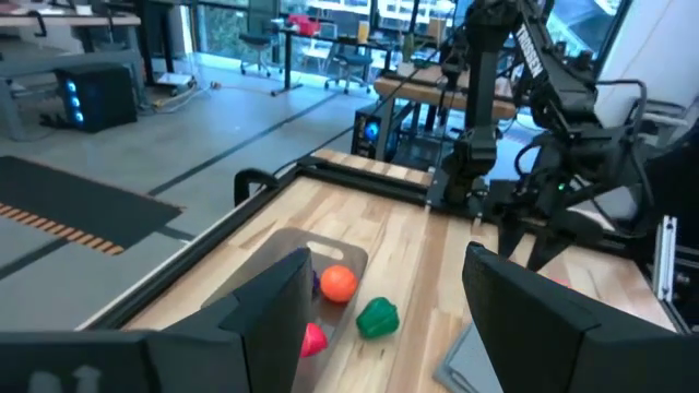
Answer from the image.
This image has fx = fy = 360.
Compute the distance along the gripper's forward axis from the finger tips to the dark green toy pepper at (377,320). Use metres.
0.270 m forward.

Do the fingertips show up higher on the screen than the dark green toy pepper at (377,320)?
Yes.

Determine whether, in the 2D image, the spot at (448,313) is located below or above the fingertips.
Below.

